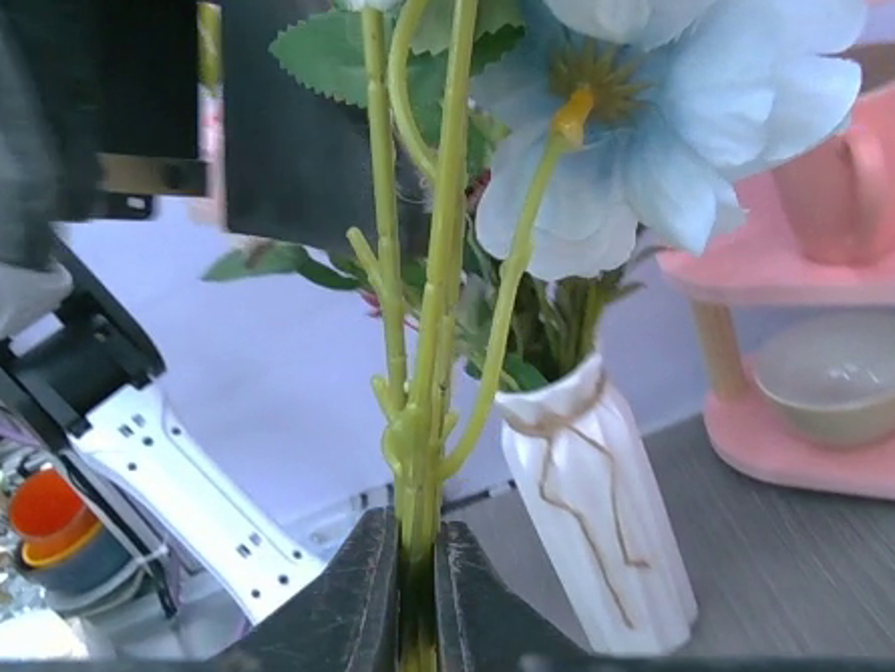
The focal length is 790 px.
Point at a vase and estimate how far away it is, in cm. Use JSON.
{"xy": [576, 455], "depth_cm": 43.6}
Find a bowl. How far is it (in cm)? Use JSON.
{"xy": [843, 375], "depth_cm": 58.9}
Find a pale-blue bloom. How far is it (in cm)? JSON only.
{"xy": [704, 109], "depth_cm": 12.8}
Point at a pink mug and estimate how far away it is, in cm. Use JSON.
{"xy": [853, 194], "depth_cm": 41.8}
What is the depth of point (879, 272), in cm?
44.9
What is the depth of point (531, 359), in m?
0.43
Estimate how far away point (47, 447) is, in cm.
48.3
